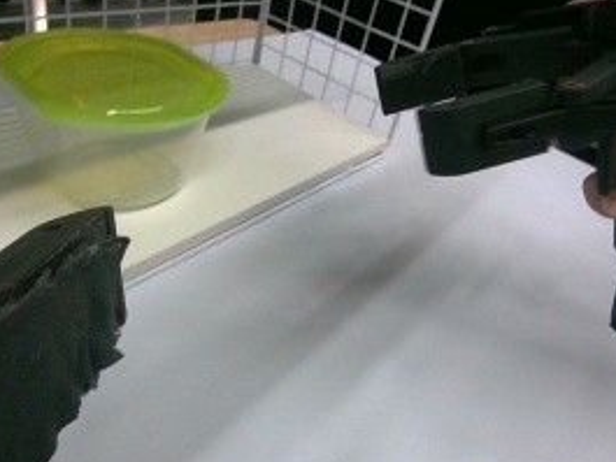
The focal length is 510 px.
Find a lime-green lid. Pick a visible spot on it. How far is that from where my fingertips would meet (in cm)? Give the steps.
Where the fingertips would meet: pixel (364, 245), depth ≈ 11.4 cm
Lime-green lid: pixel (96, 77), depth ≈ 26.3 cm
Ahead = object depth - fingertip depth = 26.3 - 11.4 = 14.9 cm
Right of the fingertips ≈ -12.7 cm
Down from the fingertips ≈ -7.8 cm
Total distance = √(ahead² + right² + down²) = √(14.9² + (-12.7)² + (-7.8)²) = 21.1 cm
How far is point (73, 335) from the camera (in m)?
0.072
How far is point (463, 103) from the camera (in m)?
0.160
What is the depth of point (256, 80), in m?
0.440
